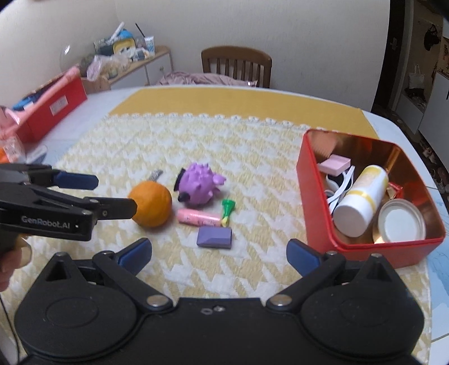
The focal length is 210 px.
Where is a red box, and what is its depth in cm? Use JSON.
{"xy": [50, 109], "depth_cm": 47.8}
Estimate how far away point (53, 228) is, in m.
0.098
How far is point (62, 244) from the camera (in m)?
0.229
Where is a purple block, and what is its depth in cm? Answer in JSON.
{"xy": [215, 237], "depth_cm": 21.7}
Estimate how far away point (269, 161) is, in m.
0.319
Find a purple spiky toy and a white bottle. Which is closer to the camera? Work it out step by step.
Purple spiky toy: at (200, 183), depth ~ 23.7 cm
White bottle: at (358, 206), depth ~ 18.6 cm
Depths: 18.6 < 23.7
Answer: white bottle
